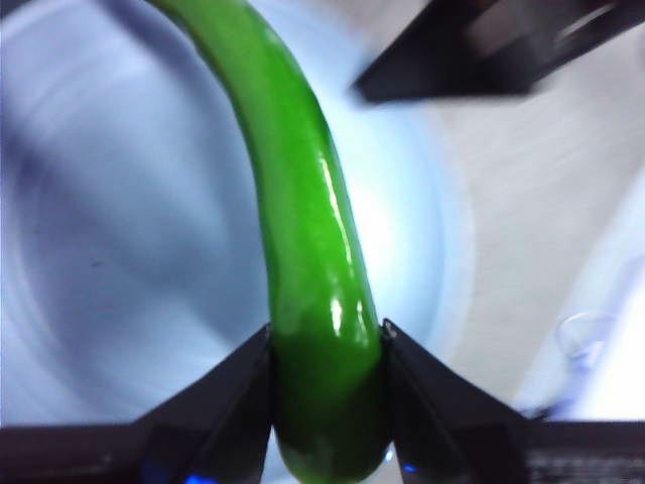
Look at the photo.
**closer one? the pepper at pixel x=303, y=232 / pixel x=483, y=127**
pepper at pixel x=303, y=232

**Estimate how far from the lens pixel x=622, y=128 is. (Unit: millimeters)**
394

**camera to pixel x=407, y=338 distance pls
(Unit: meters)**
0.116

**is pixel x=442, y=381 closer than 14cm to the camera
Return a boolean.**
true

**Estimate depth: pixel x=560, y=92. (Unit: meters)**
0.392

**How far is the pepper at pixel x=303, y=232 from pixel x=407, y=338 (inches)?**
1.5

